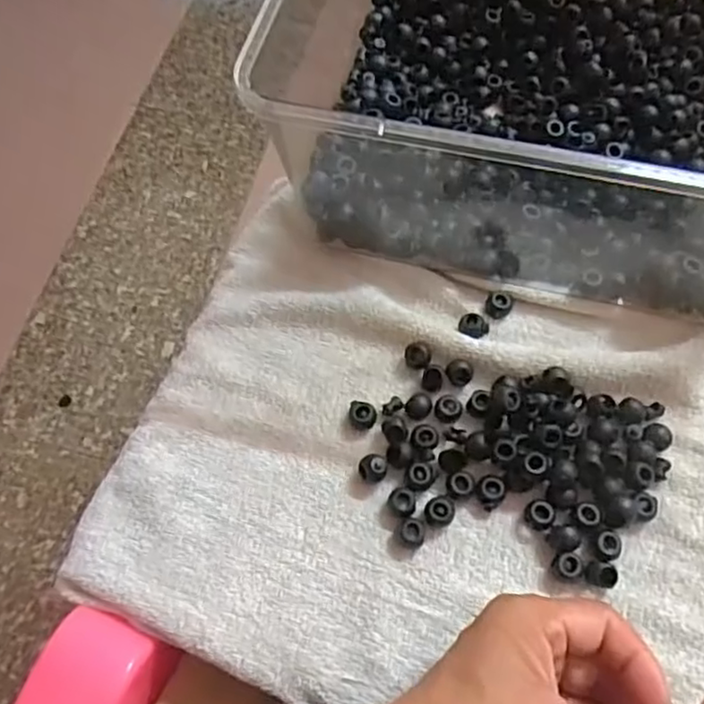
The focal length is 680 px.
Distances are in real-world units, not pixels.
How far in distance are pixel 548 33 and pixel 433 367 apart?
0.878 ft

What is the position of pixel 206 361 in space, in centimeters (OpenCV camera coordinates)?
(-8.7, 0.6, 40.4)

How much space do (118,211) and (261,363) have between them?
0.802 metres

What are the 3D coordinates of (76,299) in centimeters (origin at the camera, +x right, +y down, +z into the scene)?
(-41.7, -7.9, 102.2)

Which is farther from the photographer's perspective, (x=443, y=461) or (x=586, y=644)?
(x=443, y=461)

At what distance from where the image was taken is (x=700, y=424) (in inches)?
14.91

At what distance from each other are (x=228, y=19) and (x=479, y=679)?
1.330 metres

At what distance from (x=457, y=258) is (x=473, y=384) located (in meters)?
0.078

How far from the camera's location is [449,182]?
421 mm

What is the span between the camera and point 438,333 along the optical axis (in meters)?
0.391

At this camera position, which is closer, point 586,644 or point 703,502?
point 586,644

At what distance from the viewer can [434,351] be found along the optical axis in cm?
39.0

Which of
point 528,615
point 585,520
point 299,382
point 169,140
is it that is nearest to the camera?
point 528,615

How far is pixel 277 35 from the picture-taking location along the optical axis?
4.582 feet

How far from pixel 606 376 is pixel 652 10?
0.914 feet

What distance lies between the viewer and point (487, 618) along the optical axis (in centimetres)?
29.1

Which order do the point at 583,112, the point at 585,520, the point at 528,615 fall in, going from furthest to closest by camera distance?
the point at 583,112, the point at 585,520, the point at 528,615

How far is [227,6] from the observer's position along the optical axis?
1319mm

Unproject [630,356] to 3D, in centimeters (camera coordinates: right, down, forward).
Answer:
(15.6, 0.3, 38.0)

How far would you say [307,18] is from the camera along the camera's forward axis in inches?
53.31

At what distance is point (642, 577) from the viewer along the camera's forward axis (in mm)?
345

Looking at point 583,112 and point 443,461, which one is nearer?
point 443,461

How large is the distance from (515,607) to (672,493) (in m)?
0.130
